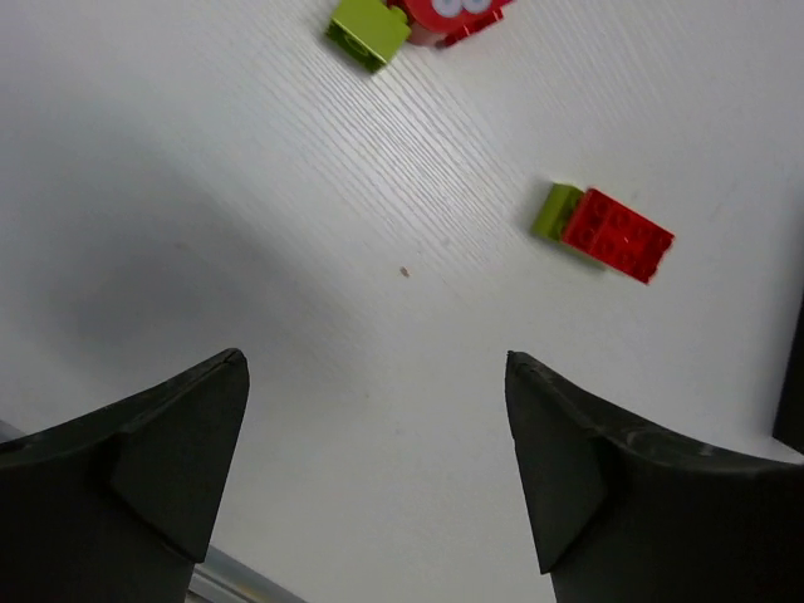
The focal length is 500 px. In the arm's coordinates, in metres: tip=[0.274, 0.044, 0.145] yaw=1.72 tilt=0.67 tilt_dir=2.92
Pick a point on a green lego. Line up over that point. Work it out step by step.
Green lego: pixel (369, 30)
Where the gripper would land: (317, 274)
Gap right in the image ≈ 0.022 m
Gap up in the image ≈ 0.116 m
Image right, in the arm's axes = (cos(yaw), sin(yaw)) = (cos(1.72), sin(1.72)) = (-0.149, 0.989)
Image up, in the arm's axes = (-sin(yaw), cos(yaw)) = (-0.989, -0.149)
Move = gap right · image right + gap up · image up = 0.022 · (-0.149, 0.989) + 0.116 · (-0.989, -0.149) = (-0.118, 0.004) m
Target = tip + move = (0.274, 0.044) + (-0.118, 0.004) = (0.156, 0.048) m
Distance to move = √((-0.118)² + 0.004²) = 0.118 m
Lined up to begin with (within 0.02 m)? 0.118 ≥ 0.02, so no
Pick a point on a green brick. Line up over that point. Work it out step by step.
Green brick: pixel (562, 201)
Where the gripper would land: (317, 274)
Gap right in the image ≈ 0.134 m
Gap up in the image ≈ 0.039 m
Image right, in the arm's axes = (cos(yaw), sin(yaw)) = (cos(1.72), sin(1.72)) = (-0.149, 0.989)
Image up, in the arm's axes = (-sin(yaw), cos(yaw)) = (-0.989, -0.149)
Move = gap right · image right + gap up · image up = 0.134 · (-0.149, 0.989) + 0.039 · (-0.989, -0.149) = (-0.059, 0.127) m
Target = tip + move = (0.274, 0.044) + (-0.059, 0.127) = (0.215, 0.171) m
Distance to move = √((-0.059)² + 0.127²) = 0.140 m
Lined up to begin with (within 0.02 m)? 0.140 ≥ 0.02, so no
